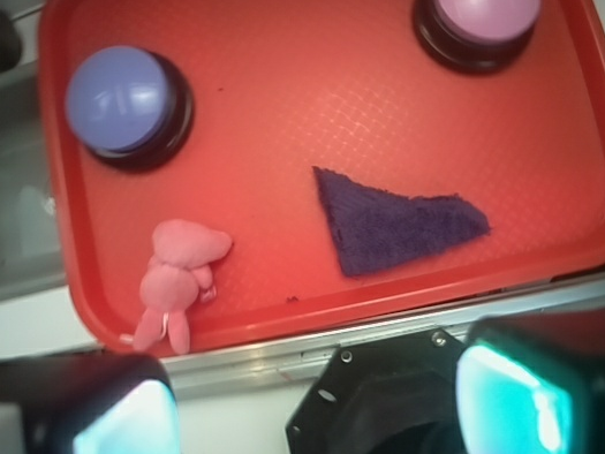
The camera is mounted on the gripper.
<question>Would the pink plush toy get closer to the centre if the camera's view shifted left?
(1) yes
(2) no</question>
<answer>(1)</answer>
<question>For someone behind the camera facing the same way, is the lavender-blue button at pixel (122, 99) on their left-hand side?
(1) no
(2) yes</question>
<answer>(2)</answer>
